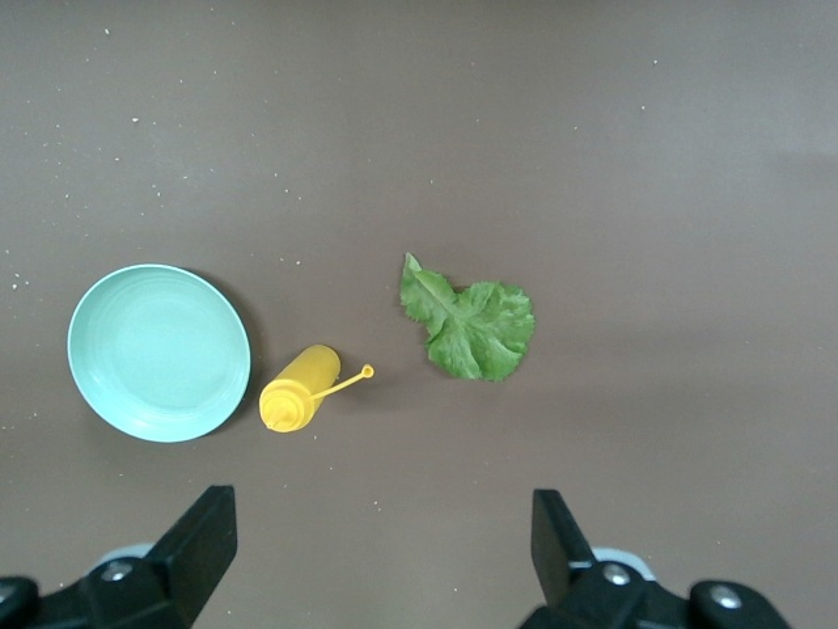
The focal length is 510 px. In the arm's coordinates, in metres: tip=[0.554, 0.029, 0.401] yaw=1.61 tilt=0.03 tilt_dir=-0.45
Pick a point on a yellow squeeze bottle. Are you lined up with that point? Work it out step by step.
Yellow squeeze bottle: pixel (292, 396)
Where the gripper would land: (413, 320)
Gap right in the picture ≈ -0.099 m
Gap up in the picture ≈ -0.041 m
Picture right, in the arm's axes = (cos(yaw), sin(yaw)) = (cos(1.61), sin(1.61)) = (-0.039, 0.999)
Picture up, in the arm's axes = (-sin(yaw), cos(yaw)) = (-0.999, -0.039)
Move = gap right × picture right + gap up × picture up = -0.099 × (-0.039, 0.999) + (-0.041) × (-0.999, -0.039) = (0.045, -0.097) m
Target = tip + move = (0.554, 0.029) + (0.045, -0.097) = (0.599, -0.068) m
Length of the move = √(0.045² + (-0.097)²) = 0.107 m
Lined up (within 0.02 m)? 0.107 ≥ 0.02, so no
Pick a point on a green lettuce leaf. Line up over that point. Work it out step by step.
Green lettuce leaf: pixel (481, 326)
Where the gripper would land: (413, 320)
Gap right in the picture ≈ 0.074 m
Gap up in the picture ≈ -0.007 m
Picture right, in the arm's axes = (cos(yaw), sin(yaw)) = (cos(1.61), sin(1.61)) = (-0.039, 0.999)
Picture up, in the arm's axes = (-sin(yaw), cos(yaw)) = (-0.999, -0.039)
Move = gap right × picture right + gap up × picture up = 0.074 × (-0.039, 0.999) + (-0.007) × (-0.999, -0.039) = (0.004, 0.074) m
Target = tip + move = (0.554, 0.029) + (0.004, 0.074) = (0.558, 0.103) m
Length of the move = √(0.004² + 0.074²) = 0.074 m
Already lined up (within 0.02 m)? 0.074 ≥ 0.02, so no
